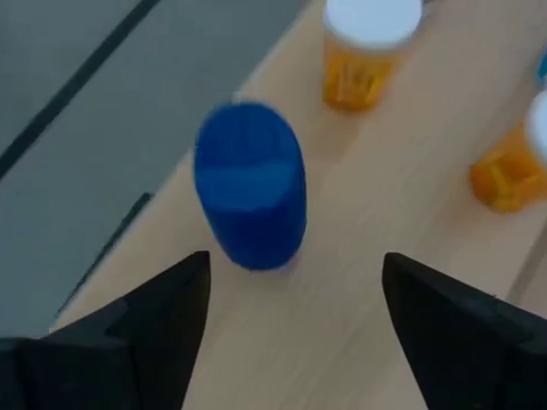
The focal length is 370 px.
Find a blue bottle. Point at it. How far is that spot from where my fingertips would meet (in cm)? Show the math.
Where the fingertips would meet: at (304, 273), depth ≈ 11.0 cm
Blue bottle: at (251, 185), depth ≈ 12.3 cm
Ahead = object depth − fingertip depth = 12.3 − 11.0 = 1.3 cm
Right of the fingertips ≈ -1.6 cm
Down from the fingertips ≈ -2.7 cm
Straight-line distance = √(ahead² + right² + down²) = √(1.3² + (-1.6)² + (-2.7)²) = 3.4 cm
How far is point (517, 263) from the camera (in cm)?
19.8
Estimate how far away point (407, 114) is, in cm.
22.5
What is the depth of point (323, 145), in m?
0.222
